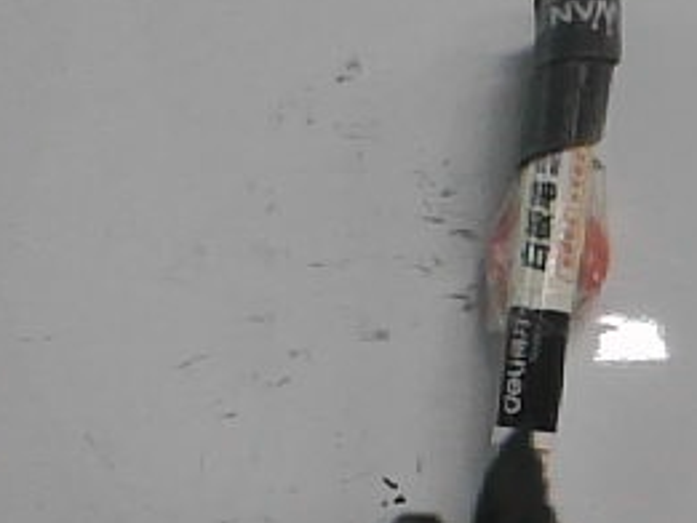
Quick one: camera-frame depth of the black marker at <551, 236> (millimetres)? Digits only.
301
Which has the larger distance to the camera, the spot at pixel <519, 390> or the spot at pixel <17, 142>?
spot at pixel <17, 142>
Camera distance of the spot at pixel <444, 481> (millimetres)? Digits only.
323
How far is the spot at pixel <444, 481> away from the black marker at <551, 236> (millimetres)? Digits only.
69
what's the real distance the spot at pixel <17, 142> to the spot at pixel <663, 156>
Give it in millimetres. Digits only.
164
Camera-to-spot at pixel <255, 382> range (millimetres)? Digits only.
331
